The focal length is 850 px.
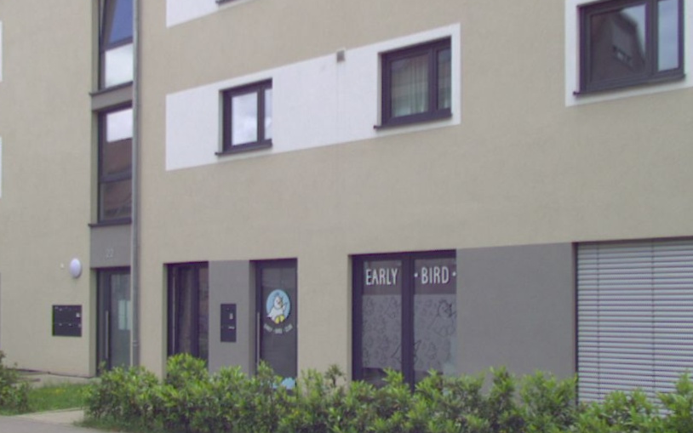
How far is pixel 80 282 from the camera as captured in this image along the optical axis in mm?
18483

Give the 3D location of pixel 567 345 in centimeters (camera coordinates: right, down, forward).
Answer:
(300, 172, 1178)

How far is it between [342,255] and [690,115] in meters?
5.60

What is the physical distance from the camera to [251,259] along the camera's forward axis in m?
15.4

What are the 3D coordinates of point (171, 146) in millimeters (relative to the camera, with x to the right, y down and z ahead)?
(-3513, -1350, 16936)

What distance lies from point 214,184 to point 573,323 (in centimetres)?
739

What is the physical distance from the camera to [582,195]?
11842 millimetres

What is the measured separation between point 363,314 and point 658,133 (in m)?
5.32

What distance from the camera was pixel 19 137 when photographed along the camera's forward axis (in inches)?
801

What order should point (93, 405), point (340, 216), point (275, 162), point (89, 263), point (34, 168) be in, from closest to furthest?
point (93, 405), point (340, 216), point (275, 162), point (89, 263), point (34, 168)

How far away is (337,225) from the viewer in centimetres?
1424

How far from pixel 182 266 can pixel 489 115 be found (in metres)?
7.14

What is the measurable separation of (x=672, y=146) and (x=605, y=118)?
948 millimetres

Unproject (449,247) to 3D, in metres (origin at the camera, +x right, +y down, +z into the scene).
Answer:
(1.54, 0.46, 13.00)

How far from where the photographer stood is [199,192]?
16.4 metres

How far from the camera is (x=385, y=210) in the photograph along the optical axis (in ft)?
45.0

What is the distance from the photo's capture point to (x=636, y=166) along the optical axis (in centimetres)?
1146

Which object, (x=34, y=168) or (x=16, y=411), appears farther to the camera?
(x=34, y=168)

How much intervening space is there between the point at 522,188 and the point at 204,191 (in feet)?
21.4

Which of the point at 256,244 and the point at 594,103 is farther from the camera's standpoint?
the point at 256,244

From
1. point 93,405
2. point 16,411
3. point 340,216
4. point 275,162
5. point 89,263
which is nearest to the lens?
point 16,411

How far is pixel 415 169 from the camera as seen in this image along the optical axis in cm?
1346

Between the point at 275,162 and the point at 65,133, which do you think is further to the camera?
the point at 65,133
